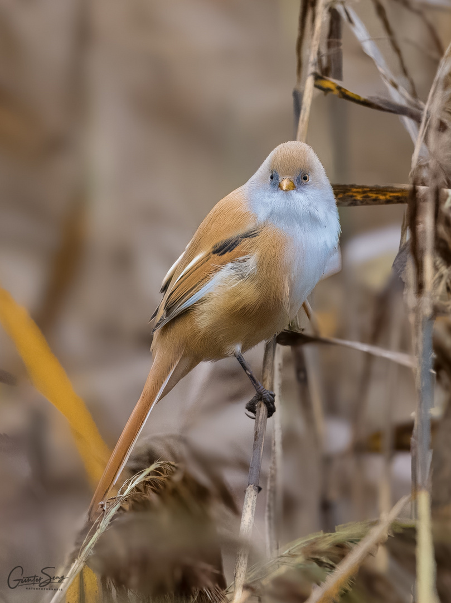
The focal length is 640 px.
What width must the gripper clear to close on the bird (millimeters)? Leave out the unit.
43
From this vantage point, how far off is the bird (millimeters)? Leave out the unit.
219
